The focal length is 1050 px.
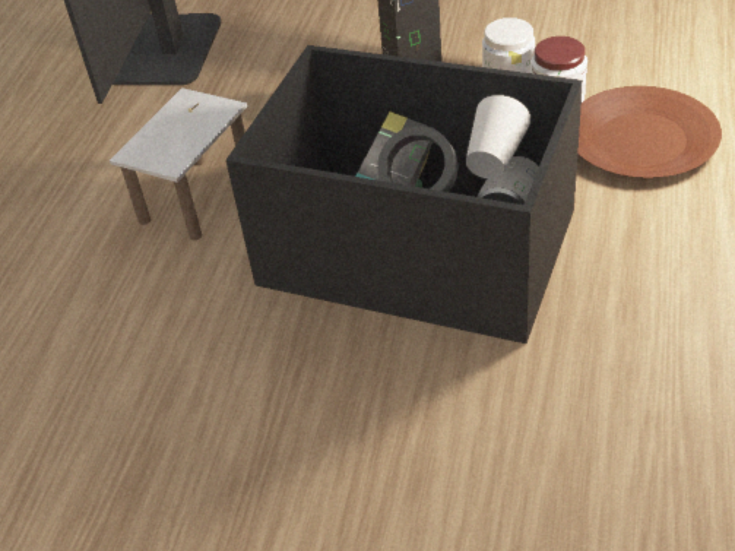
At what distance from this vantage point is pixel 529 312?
1.29 metres

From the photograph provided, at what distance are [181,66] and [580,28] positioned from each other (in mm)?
692

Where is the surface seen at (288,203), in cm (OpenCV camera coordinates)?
(-9.8, -8.9, 129.6)

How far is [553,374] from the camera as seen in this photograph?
1280 millimetres

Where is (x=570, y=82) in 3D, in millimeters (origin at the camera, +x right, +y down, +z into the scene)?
(256, -243, 1329)

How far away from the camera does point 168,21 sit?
1813 millimetres

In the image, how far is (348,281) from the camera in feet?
4.45

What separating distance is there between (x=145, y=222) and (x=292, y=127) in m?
0.28

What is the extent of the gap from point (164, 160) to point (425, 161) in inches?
14.37

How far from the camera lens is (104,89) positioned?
1620 millimetres

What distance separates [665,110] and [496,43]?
278 millimetres

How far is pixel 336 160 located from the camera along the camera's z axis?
1.57 meters

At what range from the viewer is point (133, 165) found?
4.740 ft

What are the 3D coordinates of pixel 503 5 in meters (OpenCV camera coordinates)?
(0.243, -0.484, 1.887)

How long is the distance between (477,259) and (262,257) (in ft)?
1.00

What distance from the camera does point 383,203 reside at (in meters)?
1.24

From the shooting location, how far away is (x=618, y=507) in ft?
3.75
